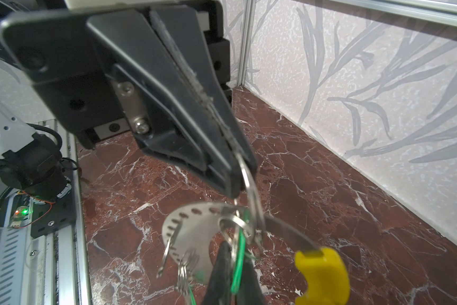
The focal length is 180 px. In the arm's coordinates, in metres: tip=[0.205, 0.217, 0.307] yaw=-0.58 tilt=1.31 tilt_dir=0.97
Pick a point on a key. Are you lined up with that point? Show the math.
Key: at (237, 259)
Going straight down, the gripper lands at: (228, 249)
Offset right in the picture ≈ 0.003 m
Offset up in the picture ≈ -0.010 m
Picture right, in the arm's axes = (cos(yaw), sin(yaw)) = (cos(-0.58), sin(-0.58)) = (0.836, -0.548)
Picture up, in the arm's axes = (-sin(yaw), cos(yaw)) = (0.548, 0.836)
Move = offset right × picture right + offset up × picture up = 0.003 × (0.836, -0.548) + (-0.010) × (0.548, 0.836) = (-0.003, -0.010) m
Target = tip + move = (0.205, 0.217) + (-0.003, -0.010) = (0.202, 0.207) m
Distance to move = √((-0.003)² + (-0.010)²) = 0.010 m
Lined up (within 0.02 m)? 0.010 < 0.02, so yes
